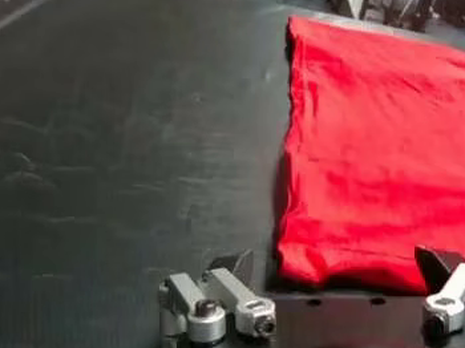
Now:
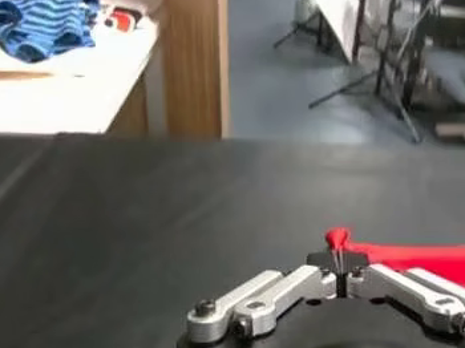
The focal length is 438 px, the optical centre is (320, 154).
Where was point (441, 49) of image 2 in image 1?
[445, 23]
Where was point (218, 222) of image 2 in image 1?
[224, 33]
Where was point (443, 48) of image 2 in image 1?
[447, 22]
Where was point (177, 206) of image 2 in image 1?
[193, 20]
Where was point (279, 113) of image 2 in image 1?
hidden
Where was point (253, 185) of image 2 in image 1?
[253, 21]
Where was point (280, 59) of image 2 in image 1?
hidden
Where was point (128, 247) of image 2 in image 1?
[155, 32]
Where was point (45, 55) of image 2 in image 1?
out of view
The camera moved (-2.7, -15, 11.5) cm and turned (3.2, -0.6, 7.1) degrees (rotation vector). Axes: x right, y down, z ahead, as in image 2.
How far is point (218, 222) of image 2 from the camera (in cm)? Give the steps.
Same point in image 1: (224, 33)
Lens distortion: small
Without the rotation = (224, 33) rotated by (-3.2, 0.6, -7.1) degrees = (218, 71)
Disparity in y = 71 − 222 = -151 px
Pixels from centre = 71 − 154 = -83 px
Depth = (focal length × move down − pixels from centre × move ahead) / disparity = (438 × (-15) − (-83) × 11.5) / (-151) = (-6570 − (-954.5)) / (-151) = -5615.5 / (-151) = 37.2 cm
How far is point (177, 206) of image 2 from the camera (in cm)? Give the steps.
Same point in image 1: (193, 20)
Lens distortion: small
Without the rotation = (193, 20) rotated by (-3.2, 0.6, -7.1) degrees = (186, 63)
Disparity in y = 63 − 206 = -143 px
Pixels from centre = 63 − 154 = -91 px
Depth = (focal length × move down − pixels from centre × move ahead) / disparity = (438 × (-15) − (-91) × 11.5) / (-143) = (-6570 − (-1046.5)) / (-143) = -5523.5 / (-143) = 38.6 cm
